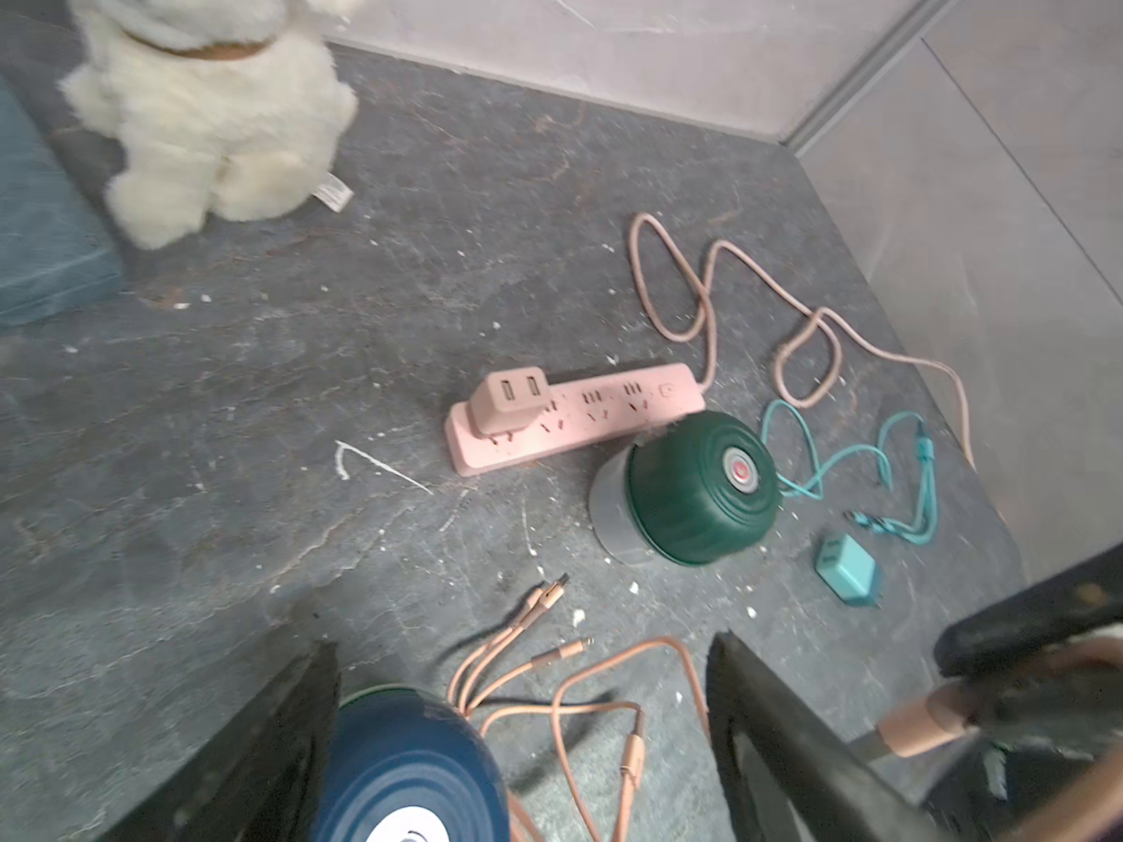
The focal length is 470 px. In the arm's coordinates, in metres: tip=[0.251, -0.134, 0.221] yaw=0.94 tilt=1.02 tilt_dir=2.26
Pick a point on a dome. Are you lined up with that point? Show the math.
Dome: pixel (406, 773)
Where the gripper would land, going straight down: (379, 675)
Offset right in the image ≈ -0.002 m
Offset up in the image ≈ -0.028 m
Image right, in the arm's axes = (cos(yaw), sin(yaw)) = (cos(0.94), sin(0.94)) = (0.590, 0.808)
Image up, in the arm's axes = (-sin(yaw), cos(yaw)) = (-0.808, 0.590)
Move = offset right × image right + offset up × image up = -0.002 × (0.590, 0.808) + (-0.028) × (-0.808, 0.590) = (0.021, -0.018) m
Target = tip + move = (0.251, -0.134) + (0.021, -0.018) = (0.272, -0.152) m
Distance to move = √(0.021² + (-0.018)²) = 0.028 m
Lined up (within 0.02 m)? 0.028 ≥ 0.02, so no
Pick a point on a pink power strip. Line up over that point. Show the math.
Pink power strip: pixel (577, 415)
Where the gripper would land, going straight down: (379, 675)
Offset right in the image ≈ 0.118 m
Offset up in the image ≈ 0.162 m
Image right, in the arm's axes = (cos(yaw), sin(yaw)) = (cos(0.94), sin(0.94)) = (0.590, 0.808)
Image up, in the arm's axes = (-sin(yaw), cos(yaw)) = (-0.808, 0.590)
Move = offset right × image right + offset up × image up = 0.118 × (0.590, 0.808) + 0.162 × (-0.808, 0.590) = (-0.061, 0.191) m
Target = tip + move = (0.251, -0.134) + (-0.061, 0.191) = (0.190, 0.057) m
Distance to move = √((-0.061)² + 0.191²) = 0.201 m
Lined up already (within 0.02 m)? 0.201 ≥ 0.02, so no
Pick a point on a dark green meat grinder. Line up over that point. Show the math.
Dark green meat grinder: pixel (690, 489)
Where the gripper would land, going straight down: (379, 675)
Offset right in the image ≈ 0.145 m
Offset up in the image ≈ 0.088 m
Image right, in the arm's axes = (cos(yaw), sin(yaw)) = (cos(0.94), sin(0.94)) = (0.590, 0.808)
Image up, in the arm's axes = (-sin(yaw), cos(yaw)) = (-0.808, 0.590)
Move = offset right × image right + offset up × image up = 0.145 × (0.590, 0.808) + 0.088 × (-0.808, 0.590) = (0.014, 0.169) m
Target = tip + move = (0.251, -0.134) + (0.014, 0.169) = (0.265, 0.035) m
Distance to move = √(0.014² + 0.169²) = 0.170 m
Lined up already (within 0.02 m)? 0.170 ≥ 0.02, so no
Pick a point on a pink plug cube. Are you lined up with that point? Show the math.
Pink plug cube: pixel (511, 398)
Where the gripper would land, going straight down: (379, 675)
Offset right in the image ≈ 0.048 m
Offset up in the image ≈ 0.138 m
Image right, in the arm's axes = (cos(yaw), sin(yaw)) = (cos(0.94), sin(0.94)) = (0.590, 0.808)
Image up, in the arm's axes = (-sin(yaw), cos(yaw)) = (-0.808, 0.590)
Move = offset right × image right + offset up × image up = 0.048 × (0.590, 0.808) + 0.138 × (-0.808, 0.590) = (-0.083, 0.120) m
Target = tip + move = (0.251, -0.134) + (-0.083, 0.120) = (0.168, -0.014) m
Distance to move = √((-0.083)² + 0.120²) = 0.146 m
Lined up (within 0.02 m)? 0.146 ≥ 0.02, so no
